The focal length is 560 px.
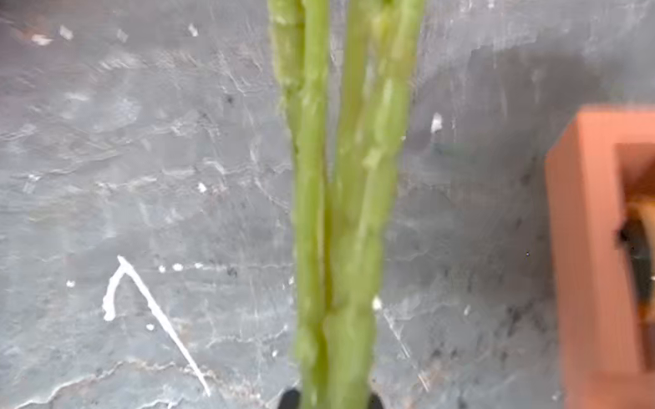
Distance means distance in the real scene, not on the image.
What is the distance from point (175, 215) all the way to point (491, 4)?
0.18 m

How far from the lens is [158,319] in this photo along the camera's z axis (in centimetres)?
25.9

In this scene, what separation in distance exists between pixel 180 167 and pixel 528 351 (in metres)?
0.17

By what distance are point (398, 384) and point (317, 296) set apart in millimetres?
173

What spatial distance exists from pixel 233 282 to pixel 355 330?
0.19 m

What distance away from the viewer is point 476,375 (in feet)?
0.77

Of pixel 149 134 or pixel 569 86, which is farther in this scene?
pixel 149 134

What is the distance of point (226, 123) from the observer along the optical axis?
27.2cm

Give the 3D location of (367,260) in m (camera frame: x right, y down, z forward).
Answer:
(0.005, 0.006, 0.070)

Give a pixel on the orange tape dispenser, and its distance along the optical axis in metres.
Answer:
[583, 202], 0.189 metres

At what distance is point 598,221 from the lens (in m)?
0.18

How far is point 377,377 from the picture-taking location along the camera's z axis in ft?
0.79

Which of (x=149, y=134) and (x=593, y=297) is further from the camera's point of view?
(x=149, y=134)

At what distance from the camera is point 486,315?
237 mm

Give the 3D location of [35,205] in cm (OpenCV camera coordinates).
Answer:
(-14.1, -0.2, 27.9)

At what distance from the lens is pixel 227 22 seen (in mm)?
283

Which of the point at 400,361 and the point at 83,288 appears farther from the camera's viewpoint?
the point at 83,288

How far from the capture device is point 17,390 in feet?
0.86

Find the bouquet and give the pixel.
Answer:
(336, 83)
